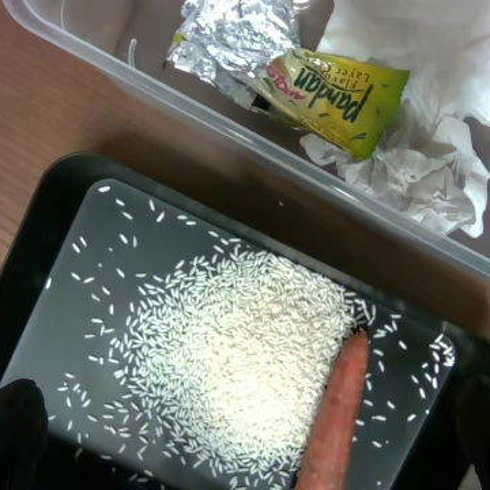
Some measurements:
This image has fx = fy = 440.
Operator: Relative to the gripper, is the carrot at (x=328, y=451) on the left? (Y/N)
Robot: N
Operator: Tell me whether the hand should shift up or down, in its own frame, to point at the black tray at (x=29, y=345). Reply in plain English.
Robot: It's down.
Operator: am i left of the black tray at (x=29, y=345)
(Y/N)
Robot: N
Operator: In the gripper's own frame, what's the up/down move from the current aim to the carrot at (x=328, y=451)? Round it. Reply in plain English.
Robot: Jog 0.14 m down.
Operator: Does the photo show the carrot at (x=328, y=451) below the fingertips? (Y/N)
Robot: Y.
